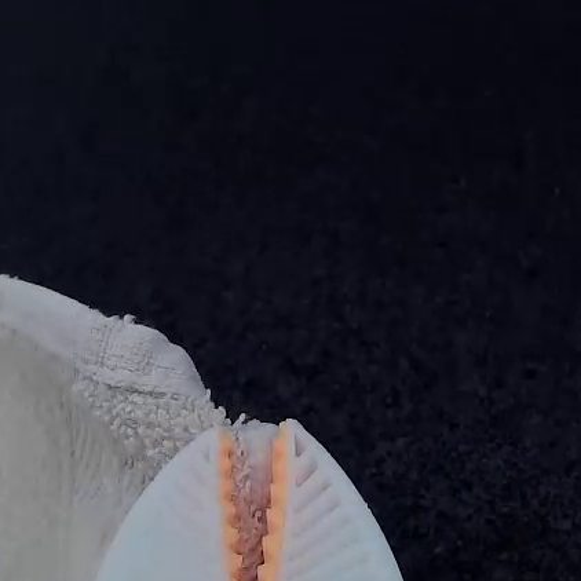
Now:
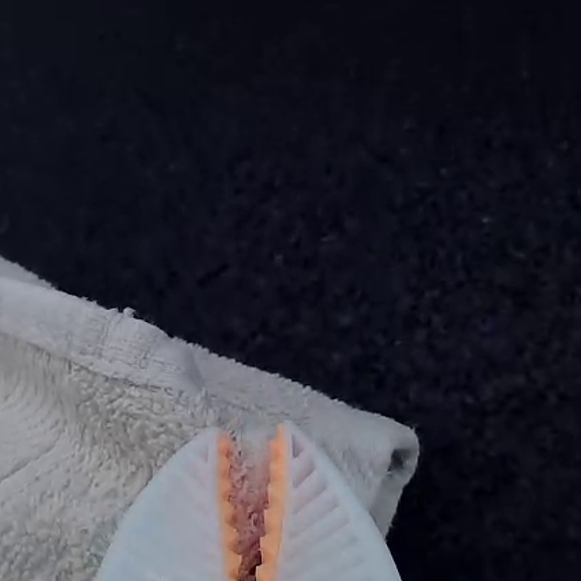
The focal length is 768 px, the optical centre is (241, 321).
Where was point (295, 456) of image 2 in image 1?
moved
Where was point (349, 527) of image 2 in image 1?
on the gripper
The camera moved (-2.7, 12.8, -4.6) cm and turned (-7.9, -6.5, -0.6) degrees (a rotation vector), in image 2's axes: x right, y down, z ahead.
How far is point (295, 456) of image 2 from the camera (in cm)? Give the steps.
Match in image 1: it moved, so can't triangulate
Depth: about 9.4 cm
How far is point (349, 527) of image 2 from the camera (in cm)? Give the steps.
Match in image 1: it moves with the camera, so can't triangulate
Depth: about 8.2 cm
